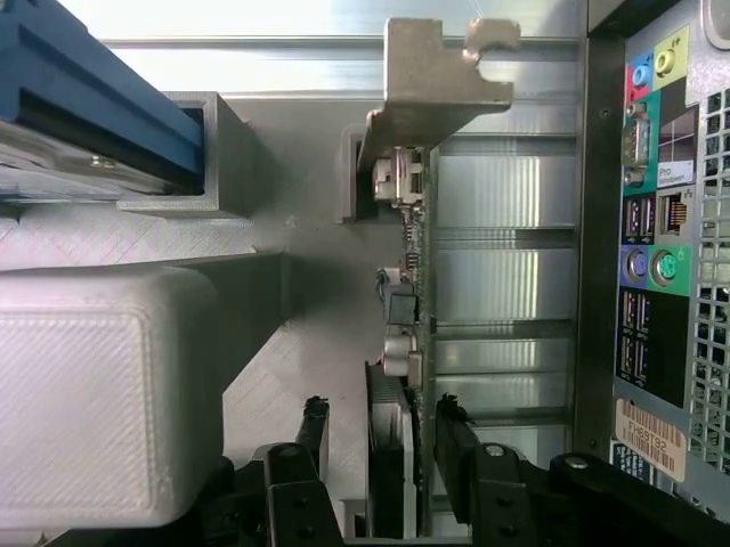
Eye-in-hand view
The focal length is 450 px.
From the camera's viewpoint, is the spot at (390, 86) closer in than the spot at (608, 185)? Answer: Yes
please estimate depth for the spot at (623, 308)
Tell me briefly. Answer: The spot at (623, 308) lies at roughly 17.5 centimetres from the camera.
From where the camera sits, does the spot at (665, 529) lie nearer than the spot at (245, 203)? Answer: Yes
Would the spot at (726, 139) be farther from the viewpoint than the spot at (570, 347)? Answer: No
